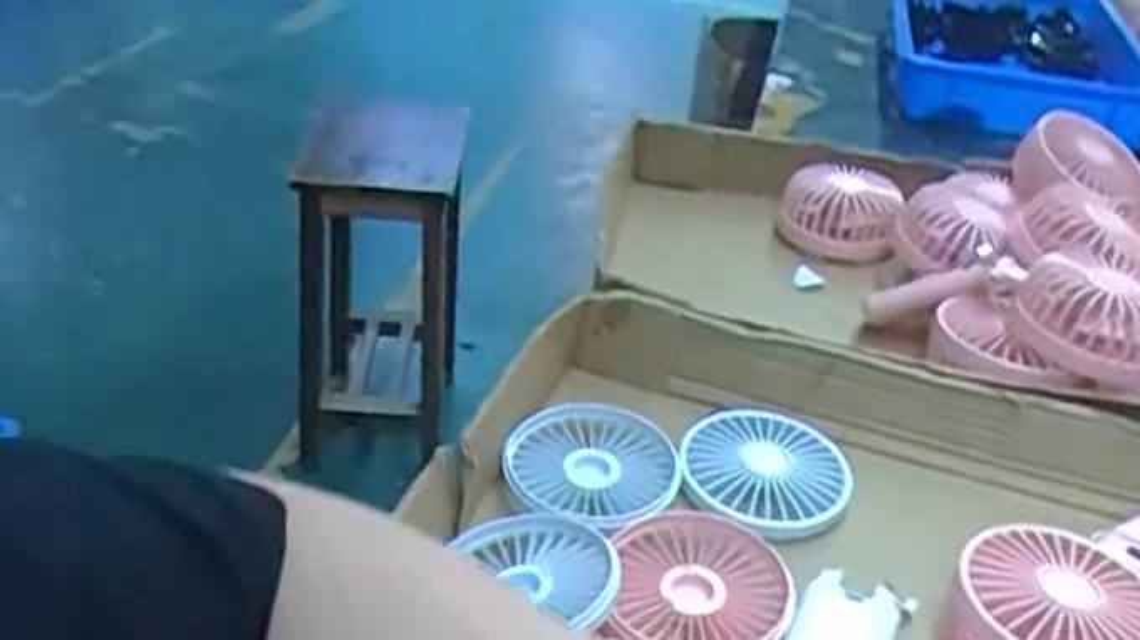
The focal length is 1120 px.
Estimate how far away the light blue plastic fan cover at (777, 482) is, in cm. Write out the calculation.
Endpoints: (682, 474), (853, 475)
Real span ≈ 8.7 cm
Apparent span = √((853 − 682)² + (475 − 474)²) = 171 px
Distance from the camera = focal length × real span / apparent span = 1120 × 8.7 / 171 = 57.0 cm
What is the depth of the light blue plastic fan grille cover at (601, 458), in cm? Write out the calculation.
Endpoints: (500, 463), (679, 463)
Real span ≈ 9.2 cm
Apparent span = 679 − 500 = 179 px
Distance from the camera = focal length × real span / apparent span = 1120 × 9.2 / 179 = 57.6 cm
